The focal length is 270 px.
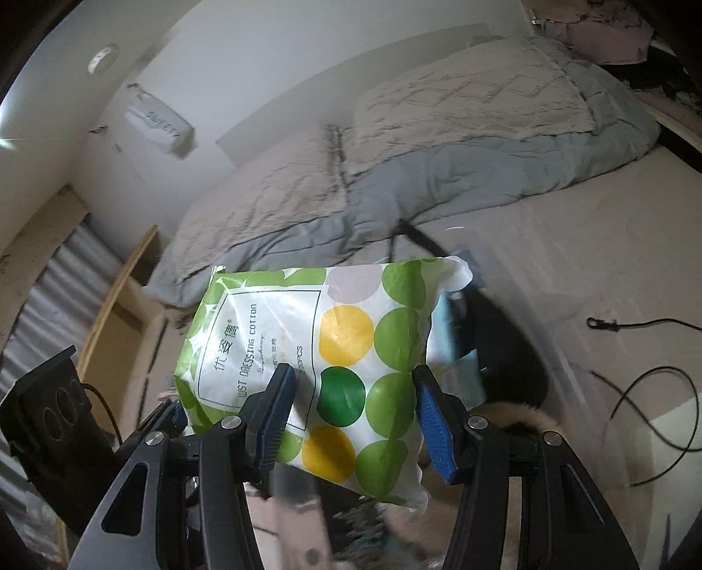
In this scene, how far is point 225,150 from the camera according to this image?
89.0cm

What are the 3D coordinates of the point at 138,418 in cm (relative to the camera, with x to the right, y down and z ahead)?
(-79.4, 43.5, 69.4)

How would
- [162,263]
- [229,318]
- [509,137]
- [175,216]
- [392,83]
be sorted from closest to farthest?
[229,318] → [509,137] → [392,83] → [162,263] → [175,216]

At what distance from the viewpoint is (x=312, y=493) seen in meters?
0.346

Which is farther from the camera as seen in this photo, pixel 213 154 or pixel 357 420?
pixel 213 154

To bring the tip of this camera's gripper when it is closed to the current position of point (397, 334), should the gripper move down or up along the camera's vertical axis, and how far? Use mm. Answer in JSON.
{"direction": "up", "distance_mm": 23}

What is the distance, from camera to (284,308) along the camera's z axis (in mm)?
124

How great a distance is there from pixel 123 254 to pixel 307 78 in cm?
138.3

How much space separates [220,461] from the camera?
5.6 cm

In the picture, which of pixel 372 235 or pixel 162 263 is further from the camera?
pixel 162 263

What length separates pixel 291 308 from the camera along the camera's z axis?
12.3 centimetres

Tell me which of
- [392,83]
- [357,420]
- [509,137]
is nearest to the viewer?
[357,420]

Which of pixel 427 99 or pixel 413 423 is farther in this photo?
pixel 427 99

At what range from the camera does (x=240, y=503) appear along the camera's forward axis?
0.047 metres

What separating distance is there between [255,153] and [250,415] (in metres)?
1.120

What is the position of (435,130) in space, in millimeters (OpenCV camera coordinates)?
(200, -417, 545)

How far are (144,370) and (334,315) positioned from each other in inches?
44.91

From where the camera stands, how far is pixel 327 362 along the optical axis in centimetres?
11.3

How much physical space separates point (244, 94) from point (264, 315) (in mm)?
1057

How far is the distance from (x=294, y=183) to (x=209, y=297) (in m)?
0.589

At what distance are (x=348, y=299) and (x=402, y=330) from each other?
0.088 ft

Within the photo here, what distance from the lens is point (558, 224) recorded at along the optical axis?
41.1 cm

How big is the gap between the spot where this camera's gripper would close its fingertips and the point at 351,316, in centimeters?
3.4

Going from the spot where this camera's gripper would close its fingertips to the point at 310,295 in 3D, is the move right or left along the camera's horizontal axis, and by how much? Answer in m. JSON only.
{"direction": "left", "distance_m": 0.020}

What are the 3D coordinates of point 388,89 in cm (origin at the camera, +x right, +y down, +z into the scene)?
(10.0, -61.2, 59.9)

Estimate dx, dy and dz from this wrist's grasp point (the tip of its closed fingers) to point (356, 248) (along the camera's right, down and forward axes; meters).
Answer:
(0.007, -0.171, 0.554)

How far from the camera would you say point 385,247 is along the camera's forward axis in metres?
0.630
